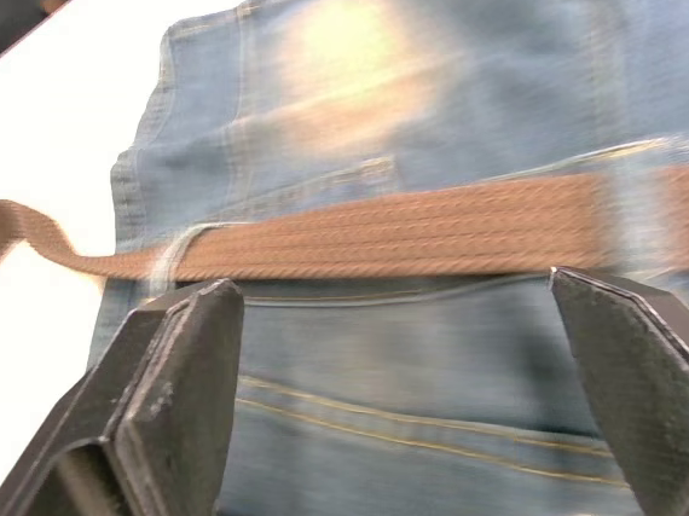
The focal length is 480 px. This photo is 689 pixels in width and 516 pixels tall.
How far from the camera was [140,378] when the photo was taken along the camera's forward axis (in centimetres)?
6.2

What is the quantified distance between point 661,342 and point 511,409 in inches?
2.30

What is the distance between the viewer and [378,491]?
0.121m

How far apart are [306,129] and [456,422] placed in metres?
0.156

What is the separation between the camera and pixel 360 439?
129 mm

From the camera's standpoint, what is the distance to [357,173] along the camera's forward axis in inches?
7.70

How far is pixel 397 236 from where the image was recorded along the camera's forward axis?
13.1 cm

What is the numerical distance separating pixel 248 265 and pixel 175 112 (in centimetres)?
17.4

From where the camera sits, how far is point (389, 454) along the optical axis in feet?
0.406

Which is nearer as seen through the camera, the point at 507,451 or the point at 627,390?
the point at 627,390

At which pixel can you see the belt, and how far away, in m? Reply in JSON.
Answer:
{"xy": [433, 231], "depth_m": 0.127}

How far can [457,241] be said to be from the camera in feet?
0.402

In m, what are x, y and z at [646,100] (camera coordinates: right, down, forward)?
(0.097, -0.051, 0.148)

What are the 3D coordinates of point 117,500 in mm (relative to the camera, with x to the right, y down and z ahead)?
(-28, 30, 58)

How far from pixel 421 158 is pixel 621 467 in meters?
0.134

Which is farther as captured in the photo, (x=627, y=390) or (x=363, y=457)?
(x=363, y=457)

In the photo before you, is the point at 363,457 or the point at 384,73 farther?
the point at 384,73

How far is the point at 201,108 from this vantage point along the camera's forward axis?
11.03 inches
